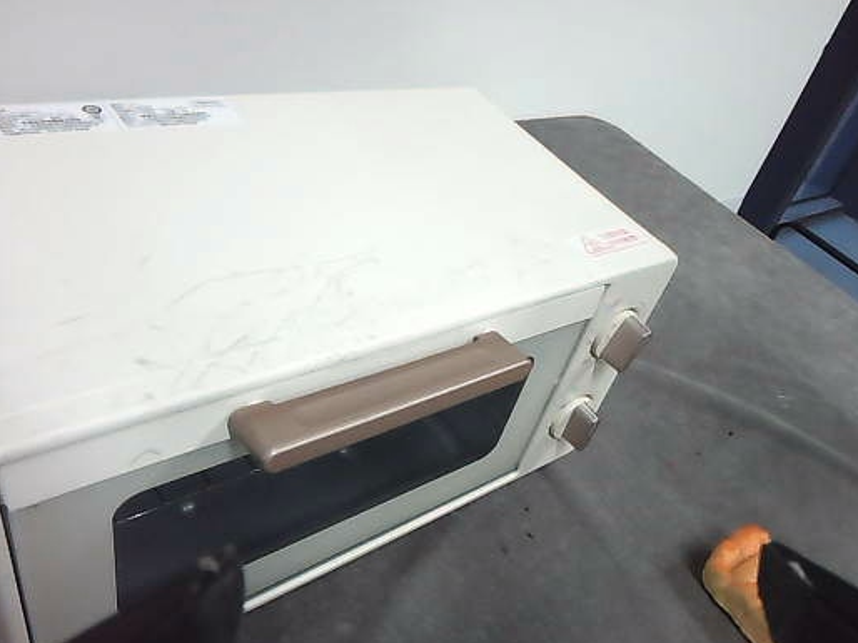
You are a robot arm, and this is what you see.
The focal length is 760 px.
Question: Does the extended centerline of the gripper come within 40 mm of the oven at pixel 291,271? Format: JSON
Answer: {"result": false}

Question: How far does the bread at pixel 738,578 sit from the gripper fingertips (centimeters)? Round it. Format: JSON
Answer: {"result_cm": 44}

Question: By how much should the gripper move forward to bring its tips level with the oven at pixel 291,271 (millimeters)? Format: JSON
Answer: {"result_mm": 218}

